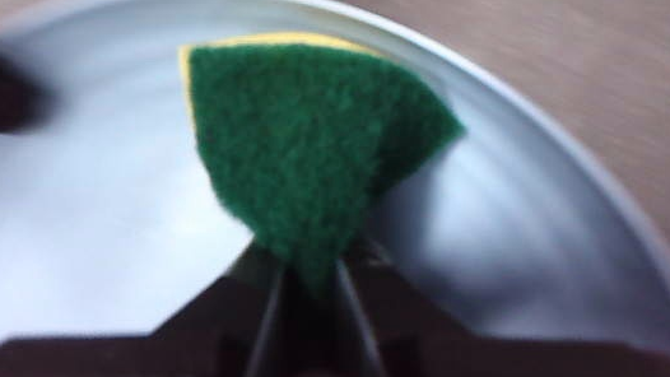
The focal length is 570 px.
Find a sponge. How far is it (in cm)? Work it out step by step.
Pixel: (311, 122)
Edges: (206, 45), (377, 195)
Apparent size = √((377 − 206)² + (195 − 45)²) = 227 px
Real size ≈ 4.7 cm
Depth = focal length × real size / apparent size = 570 × 4.7 / 227 = 11.8 cm
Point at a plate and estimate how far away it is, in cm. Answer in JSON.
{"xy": [82, 224], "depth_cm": 17.6}
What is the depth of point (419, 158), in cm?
13.0
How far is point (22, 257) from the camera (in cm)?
17.5
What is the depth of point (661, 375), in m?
0.055
